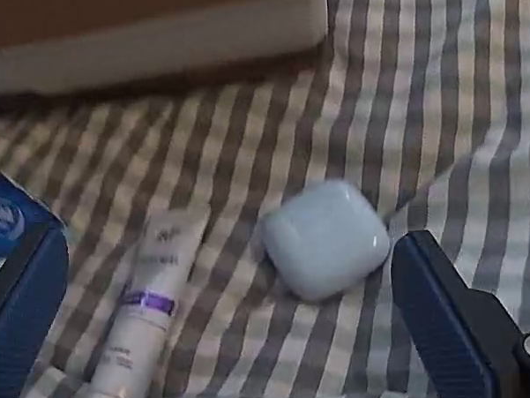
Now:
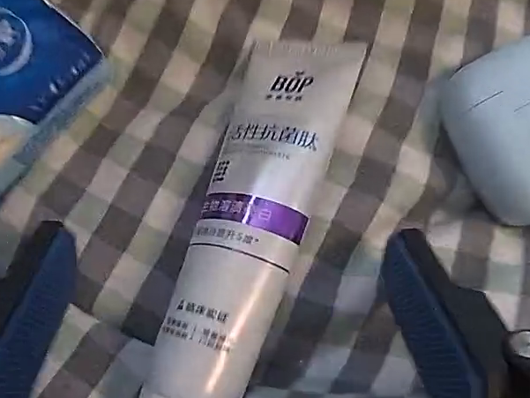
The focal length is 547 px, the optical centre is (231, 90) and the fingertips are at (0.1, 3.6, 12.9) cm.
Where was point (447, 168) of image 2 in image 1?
[268, 271]
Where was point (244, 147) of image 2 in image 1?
[142, 269]
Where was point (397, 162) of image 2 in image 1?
[234, 270]
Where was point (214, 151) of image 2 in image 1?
[130, 274]
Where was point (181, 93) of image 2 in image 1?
[113, 244]
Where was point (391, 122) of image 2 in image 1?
[231, 248]
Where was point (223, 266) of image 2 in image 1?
[128, 326]
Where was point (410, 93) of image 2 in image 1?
[245, 230]
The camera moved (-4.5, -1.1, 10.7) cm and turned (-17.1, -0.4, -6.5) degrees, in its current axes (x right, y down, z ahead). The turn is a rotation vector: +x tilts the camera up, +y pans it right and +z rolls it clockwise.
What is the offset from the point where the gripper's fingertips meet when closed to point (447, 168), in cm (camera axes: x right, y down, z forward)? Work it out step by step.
Same point in image 1: (268, 271)
Lens distortion: significant, but it mostly cancels in the depth
Corrected for the turn = (268, 271) rotated by (17.1, 0.4, 6.5) degrees = (259, 105)
Shift in x = 259 − 447 = -188 px
Pixels from centre = 259 − 231 = 28 px
Depth = (focal length × move right − pixels from centre × move ahead) / shift = (547 × (-4.5) − 28 × 10.7) / (-188) = (-2461.5 − 299.6) / (-188) = -2761.1 / (-188) = 14.7 cm
Right of the camera ≈ 6.2 cm
Down from the camera ≈ 2.2 cm
From the fingertips = (right, down, depth) − fingertips = (6.2, 2.2, 14.7) − (0.1, 3.6, 12.9) = (6.1, -1.4, 1.8) cm
Is that point where the fingertips would close? no
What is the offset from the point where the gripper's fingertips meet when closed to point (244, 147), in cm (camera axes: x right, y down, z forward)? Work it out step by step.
Same point in image 1: (142, 269)
Lens distortion: too large to triangulate
Estimated depth ≈ 13.5 cm
Right of the camera = (x − centre x) × depth / focal length = (244 − 231) × 13.5 / 547 = 0.3 cm
Down from the camera = (y − centre y) × depth / focal length = (147 − 90) × 13.5 / 547 = 1.4 cm
From the fingertips = (right, down, depth) − fingertips = (0.3, 1.4, 13.5) − (0.1, 3.6, 12.9) = (0.2, -2.2, 0.6) cm
Is that point where the fingertips would close? no
